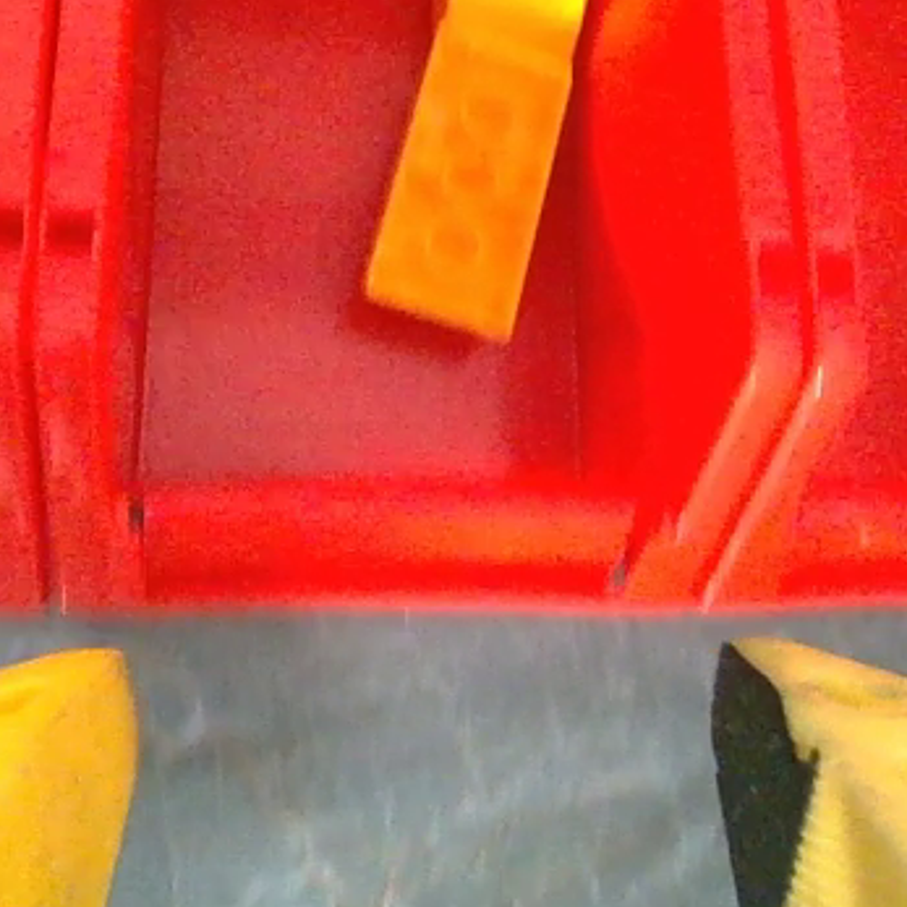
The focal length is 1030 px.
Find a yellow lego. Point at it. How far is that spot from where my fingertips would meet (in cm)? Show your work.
Where the fingertips would meet: pixel (416, 696), depth ≈ 9.4 cm
Yellow lego: pixel (482, 118), depth ≈ 22.5 cm
Ahead = object depth - fingertip depth = 22.5 - 9.4 = 13.1 cm
Right of the fingertips ≈ 1.6 cm
Down from the fingertips ≈ -7.8 cm
Straight-line distance = √(ahead² + right² + down²) = √(13.1² + 1.6² + (-7.8)²) = 15.3 cm
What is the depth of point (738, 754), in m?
0.085
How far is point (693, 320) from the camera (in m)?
0.186
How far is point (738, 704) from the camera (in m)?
0.085
